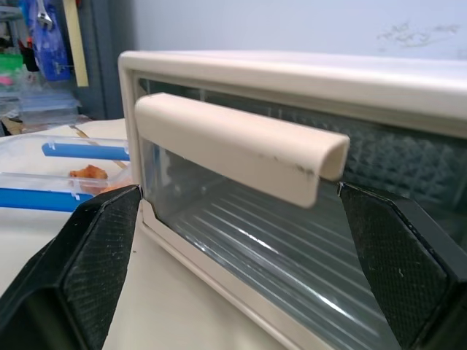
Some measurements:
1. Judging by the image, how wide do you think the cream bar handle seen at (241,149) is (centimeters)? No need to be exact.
It's about 4 cm across.
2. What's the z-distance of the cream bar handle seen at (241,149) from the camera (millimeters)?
134 mm, roughly.
